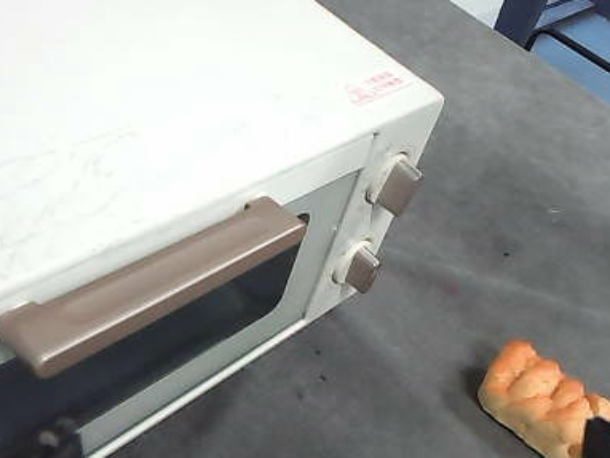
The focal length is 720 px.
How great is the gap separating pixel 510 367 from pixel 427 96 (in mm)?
215

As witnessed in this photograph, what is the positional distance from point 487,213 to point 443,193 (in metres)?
0.047

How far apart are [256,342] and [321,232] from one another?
0.298 feet

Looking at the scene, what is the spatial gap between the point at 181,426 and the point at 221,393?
37 mm

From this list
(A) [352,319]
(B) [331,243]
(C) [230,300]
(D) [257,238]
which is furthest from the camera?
(A) [352,319]

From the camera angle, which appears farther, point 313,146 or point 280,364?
point 280,364

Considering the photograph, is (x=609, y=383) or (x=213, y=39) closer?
(x=213, y=39)

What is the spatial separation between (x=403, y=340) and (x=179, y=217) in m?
0.299

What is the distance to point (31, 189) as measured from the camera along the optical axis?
0.289 metres

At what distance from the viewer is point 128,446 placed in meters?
0.437

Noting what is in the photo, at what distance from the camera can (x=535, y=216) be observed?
72.0 centimetres

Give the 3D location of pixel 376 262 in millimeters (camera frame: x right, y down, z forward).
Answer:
(47, 22, 479)

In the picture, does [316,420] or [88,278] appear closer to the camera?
[88,278]

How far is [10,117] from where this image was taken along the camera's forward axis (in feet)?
1.040

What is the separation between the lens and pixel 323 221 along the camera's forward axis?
0.417m

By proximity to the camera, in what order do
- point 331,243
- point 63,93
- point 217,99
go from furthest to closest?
point 331,243 → point 217,99 → point 63,93

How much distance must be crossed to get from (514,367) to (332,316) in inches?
5.54

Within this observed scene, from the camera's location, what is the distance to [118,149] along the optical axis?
31.9 cm

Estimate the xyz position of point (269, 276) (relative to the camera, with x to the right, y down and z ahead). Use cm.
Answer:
(-2.1, 2.8, 41.6)

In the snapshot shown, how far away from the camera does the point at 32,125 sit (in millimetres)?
317

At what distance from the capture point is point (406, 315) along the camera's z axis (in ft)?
1.894

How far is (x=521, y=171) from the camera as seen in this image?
772 millimetres

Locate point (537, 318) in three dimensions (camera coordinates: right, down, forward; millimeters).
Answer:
(199, 77, 611)
